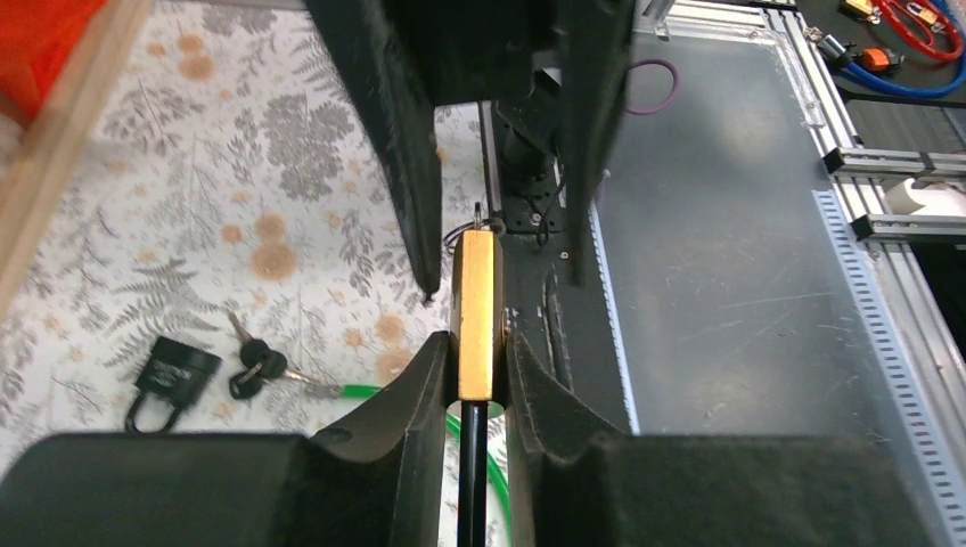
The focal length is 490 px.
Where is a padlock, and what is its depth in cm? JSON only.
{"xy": [179, 369], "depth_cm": 42.9}
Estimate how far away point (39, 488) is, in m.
0.032
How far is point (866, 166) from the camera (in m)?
0.700
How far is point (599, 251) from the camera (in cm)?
58.3
